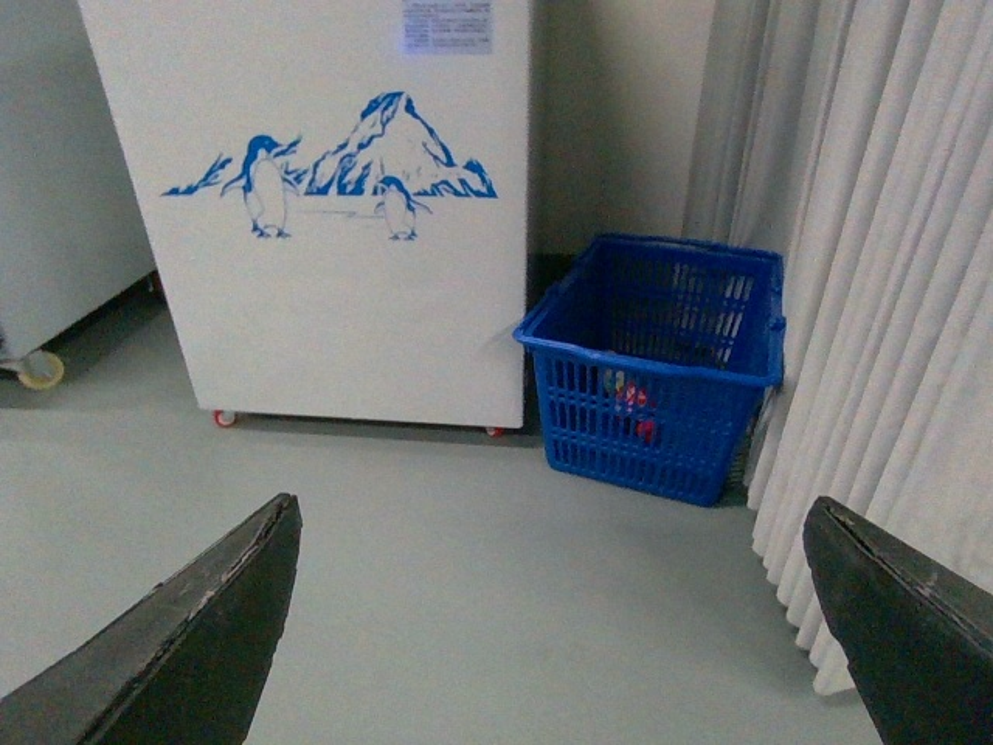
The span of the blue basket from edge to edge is 322 mm.
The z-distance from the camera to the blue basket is 1110 mm.
